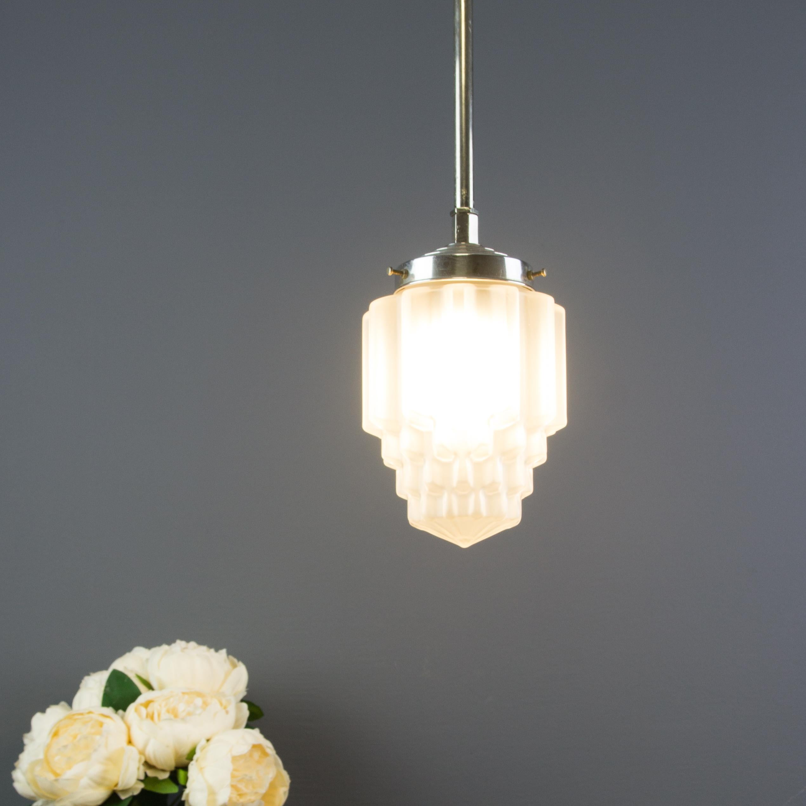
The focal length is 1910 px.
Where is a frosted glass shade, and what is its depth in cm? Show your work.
Location: (464, 400)
Opposite edges: (462, 544), (464, 280)
Size in pixels = √((464 − 462)² + (544 − 280)²) = 264 px
Physical size ≈ 17.6 cm
Depth = focal length × physical size / size in pixels = 1910 × 17.6 / 264 = 127.3 cm
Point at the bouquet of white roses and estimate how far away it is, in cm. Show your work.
Location: (156, 756)
Opposite edges: (24, 753), (279, 762)
Size in pixels = √((279 − 24)² + (762 − 753)²) = 255 px
Physical size ≈ 20.4 cm
Depth = focal length × physical size / size in pixels = 1910 × 20.4 / 255 = 152.8 cm
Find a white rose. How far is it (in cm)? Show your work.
Location: (77, 759)
Opposite edges: (15, 768), (137, 752)
Size in pixels = √((137 − 15)² + (768 − 752)²) = 123 px
Physical size ≈ 9.7 cm
Depth = focal length × physical size / size in pixels = 1910 × 9.7 / 123 = 150.6 cm
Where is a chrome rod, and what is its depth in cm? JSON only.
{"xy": [462, 65], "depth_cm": 127.4}
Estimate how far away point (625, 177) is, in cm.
173.5
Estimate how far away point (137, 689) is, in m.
1.574
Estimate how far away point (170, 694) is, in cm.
154.0
